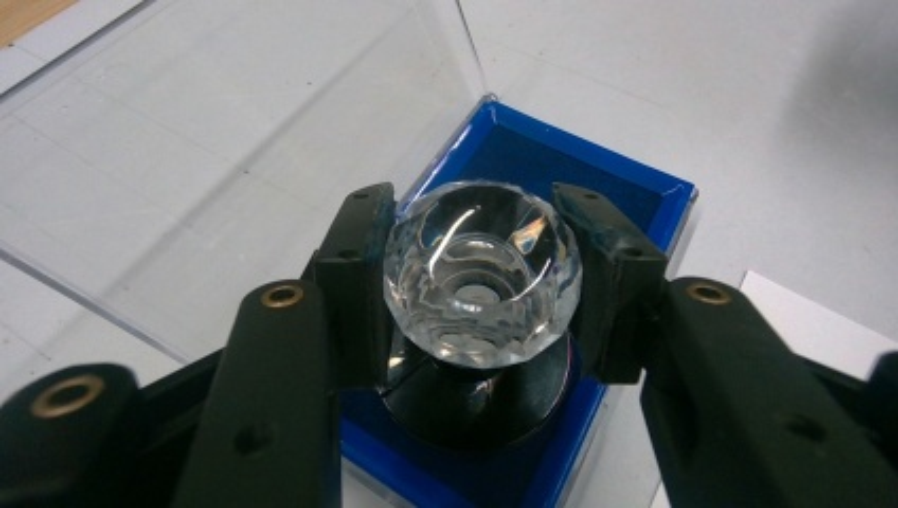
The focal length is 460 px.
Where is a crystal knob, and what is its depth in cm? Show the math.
Position in the image: (481, 261)
Edge pixels: (481, 183), (481, 367)
Span in the image = 367 - 183 = 184 px
Real span ~ 3.9 cm
Depth = focal length * real span / span in the image = 460 * 3.9 / 184 = 9.8 cm
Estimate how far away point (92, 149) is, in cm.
19.2
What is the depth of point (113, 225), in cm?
17.3
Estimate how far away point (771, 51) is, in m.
0.22
